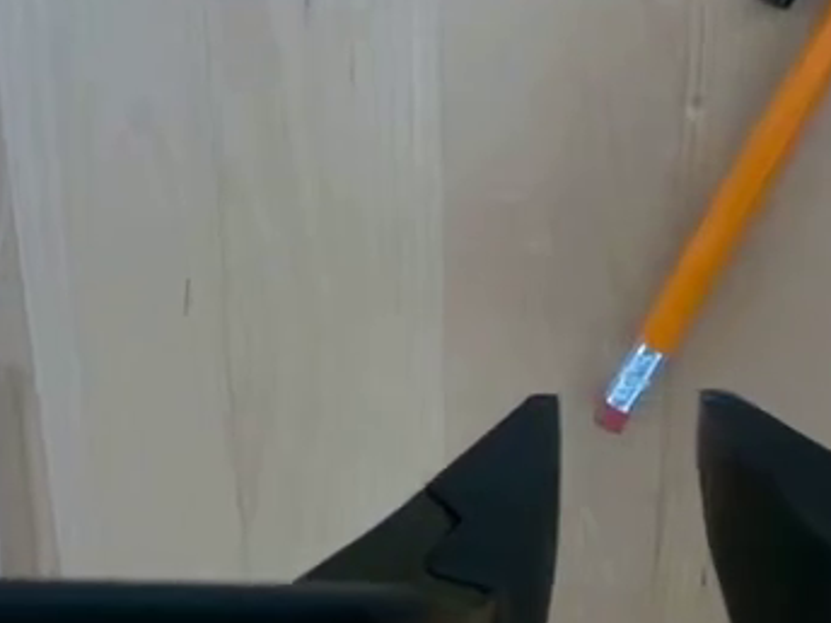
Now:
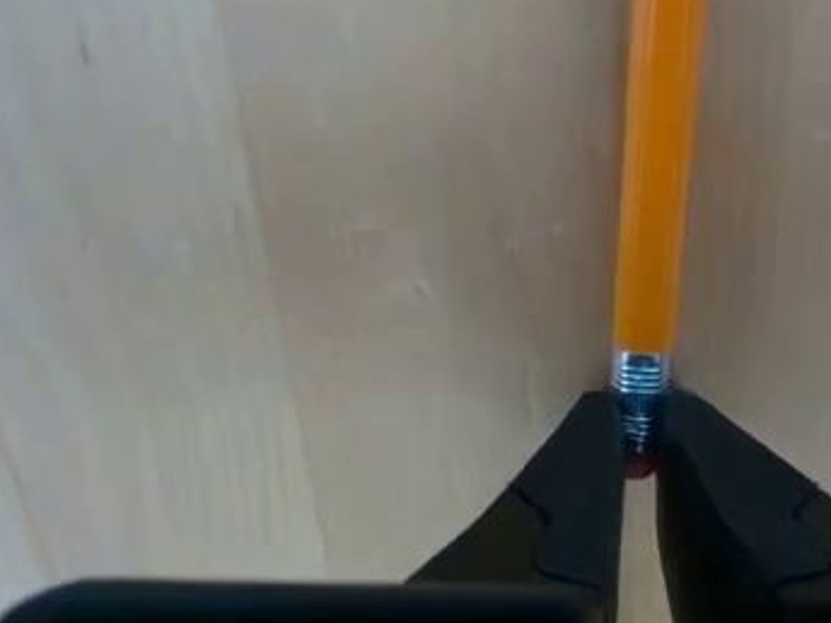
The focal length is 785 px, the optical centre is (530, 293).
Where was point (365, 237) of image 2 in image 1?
[511, 211]
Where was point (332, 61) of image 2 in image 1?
[507, 95]
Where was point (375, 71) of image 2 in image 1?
[534, 103]
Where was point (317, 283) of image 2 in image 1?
[474, 240]
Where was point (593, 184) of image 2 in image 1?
[664, 186]
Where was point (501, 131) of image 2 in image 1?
[608, 147]
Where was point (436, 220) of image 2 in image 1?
[559, 203]
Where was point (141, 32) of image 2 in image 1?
[391, 68]
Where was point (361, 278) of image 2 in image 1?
[504, 239]
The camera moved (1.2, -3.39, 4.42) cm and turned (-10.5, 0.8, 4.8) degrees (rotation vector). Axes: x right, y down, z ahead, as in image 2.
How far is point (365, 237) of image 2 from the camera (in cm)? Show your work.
Match in image 1: (511, 211)
Lens distortion: small
Without the rotation = (511, 211) rotated by (10.5, -0.8, -4.8) degrees = (486, 64)
Shift in y = 64 - 237 = -173 px
Pixels from centre = 64 - 293 = -229 px
Depth = (focal length × move down - pixels from centre × move ahead) / shift = (785 × (-3.39) - (-229) × 4.42) / (-173) = (-2661.15 - (-1012.18)) / (-173) = -1648.97 / (-173) = 9.5 cm
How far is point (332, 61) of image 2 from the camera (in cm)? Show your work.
Match in image 1: (507, 95)
Lens distortion: small
Without the rotation = (507, 95) rotated by (10.5, -0.8, -4.8) degrees = (470, -64)
Shift in x = 470 - 332 = 138 px
Pixels from centre = 470 - 530 = -60 px
Depth = (focal length × move right - pixels from centre × move ahead) / shift = (785 × 1.2 - (-60) × 4.42) / 138 = (942 - (-265.2)) / 138 = 1207.2 / 138 = 8.7 cm
